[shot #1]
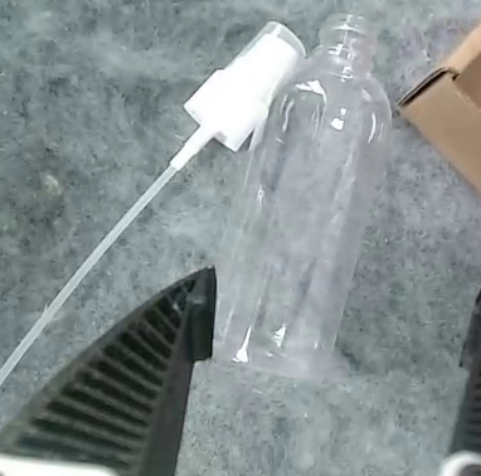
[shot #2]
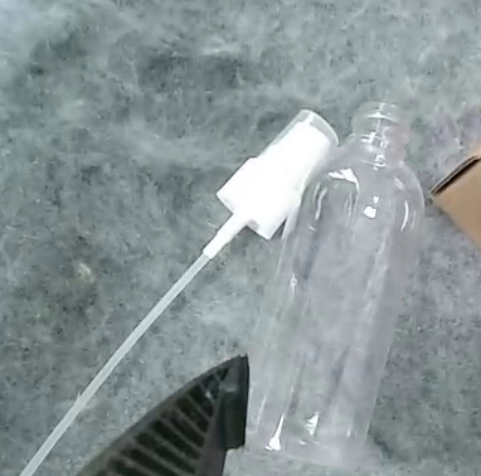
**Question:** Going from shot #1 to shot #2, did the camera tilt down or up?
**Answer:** Up.

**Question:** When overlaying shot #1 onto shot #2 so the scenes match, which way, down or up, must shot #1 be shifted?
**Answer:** Down.

